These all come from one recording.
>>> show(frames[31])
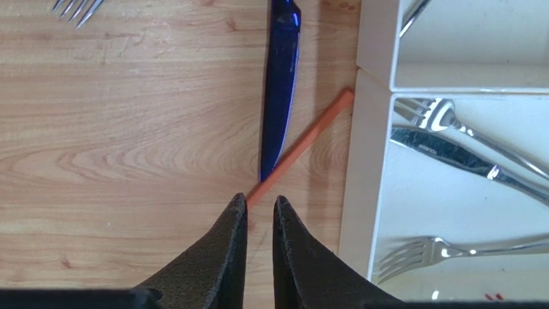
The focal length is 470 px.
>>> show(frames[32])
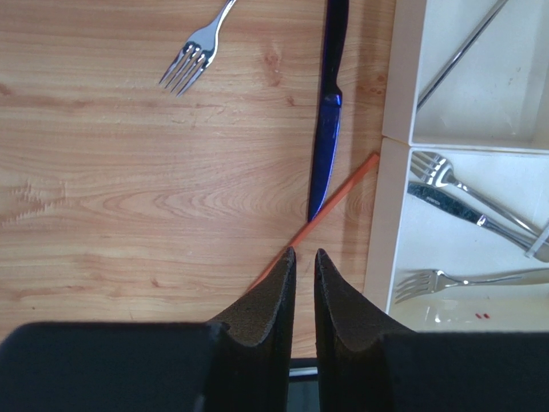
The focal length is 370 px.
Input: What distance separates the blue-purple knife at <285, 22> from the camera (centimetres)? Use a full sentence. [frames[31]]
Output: The blue-purple knife at <285, 22> has a depth from the camera of 29.1 cm.
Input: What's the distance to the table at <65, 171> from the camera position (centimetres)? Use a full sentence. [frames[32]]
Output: The table at <65, 171> has a depth from the camera of 32.7 cm.
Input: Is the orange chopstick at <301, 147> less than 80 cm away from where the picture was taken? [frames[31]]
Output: Yes.
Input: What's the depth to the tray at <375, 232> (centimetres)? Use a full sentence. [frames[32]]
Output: The distance between the camera and the tray at <375, 232> comes out to 33.1 cm.
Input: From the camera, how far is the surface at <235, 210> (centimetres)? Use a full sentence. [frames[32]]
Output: The surface at <235, 210> is at a depth of 34.1 cm.
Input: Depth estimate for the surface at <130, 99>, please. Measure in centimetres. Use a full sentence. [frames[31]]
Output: The range from the camera to the surface at <130, 99> is 30.3 cm.
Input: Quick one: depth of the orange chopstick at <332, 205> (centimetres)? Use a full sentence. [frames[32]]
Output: The orange chopstick at <332, 205> has a depth from the camera of 33.7 cm.
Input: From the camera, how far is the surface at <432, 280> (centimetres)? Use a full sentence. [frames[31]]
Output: From where the picture was taken, the surface at <432, 280> is about 36.6 cm away.
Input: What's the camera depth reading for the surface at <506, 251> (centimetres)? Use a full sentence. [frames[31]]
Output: The picture puts the surface at <506, 251> at a depth of 36.9 cm.
